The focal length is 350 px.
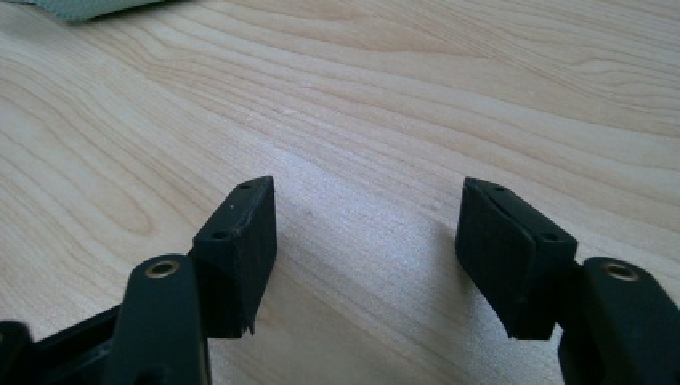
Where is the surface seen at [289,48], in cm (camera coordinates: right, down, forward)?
(-2.2, -6.2, 15.1)

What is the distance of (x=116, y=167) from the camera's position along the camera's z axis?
0.121 metres

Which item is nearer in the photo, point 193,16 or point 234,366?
point 234,366

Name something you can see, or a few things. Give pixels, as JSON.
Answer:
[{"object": "cloth", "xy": [89, 7]}]

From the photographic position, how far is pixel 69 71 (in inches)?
5.66

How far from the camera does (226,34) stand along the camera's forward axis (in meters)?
0.155

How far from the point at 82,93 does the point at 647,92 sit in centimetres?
22.7

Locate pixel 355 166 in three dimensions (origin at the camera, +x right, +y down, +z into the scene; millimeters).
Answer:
(5, -9, 122)

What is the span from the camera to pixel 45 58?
0.484 feet

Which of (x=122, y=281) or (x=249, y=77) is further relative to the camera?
(x=249, y=77)

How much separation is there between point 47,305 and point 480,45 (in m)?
0.183

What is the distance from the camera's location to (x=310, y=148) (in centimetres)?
12.5

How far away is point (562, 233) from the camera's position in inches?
2.60

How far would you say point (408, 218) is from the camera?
112 mm

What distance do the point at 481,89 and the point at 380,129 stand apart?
0.047 meters

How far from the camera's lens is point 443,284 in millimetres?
101

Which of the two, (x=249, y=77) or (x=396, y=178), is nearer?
(x=396, y=178)

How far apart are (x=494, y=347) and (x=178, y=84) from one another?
0.144 m
